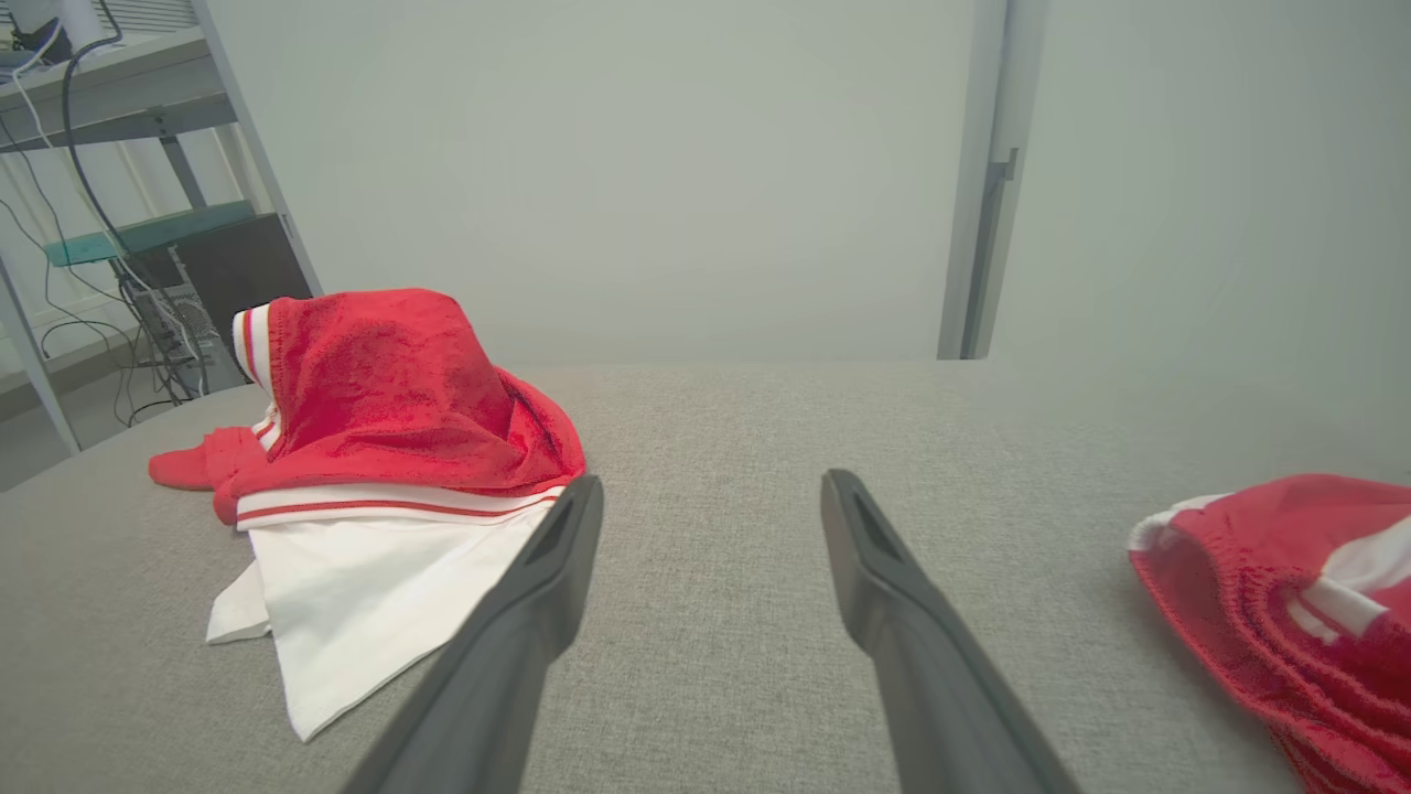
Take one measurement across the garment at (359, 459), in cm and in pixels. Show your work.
Actual span ≈ 18.4 cm
Opposite edges: (213, 605), (477, 343)
Apparent span = √((477 − 213)² + (605 − 343)²) = 372 px
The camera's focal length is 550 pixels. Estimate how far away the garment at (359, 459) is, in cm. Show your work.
Distance from the camera = focal length × actual span / apparent span = 550 × 18.4 / 372 = 27.2 cm
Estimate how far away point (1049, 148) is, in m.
0.573
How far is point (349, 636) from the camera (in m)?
0.232
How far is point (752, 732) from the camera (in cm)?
18.8
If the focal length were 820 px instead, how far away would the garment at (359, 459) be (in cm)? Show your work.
Distance from the camera = focal length × actual span / apparent span = 820 × 18.4 / 372 = 40.6 cm
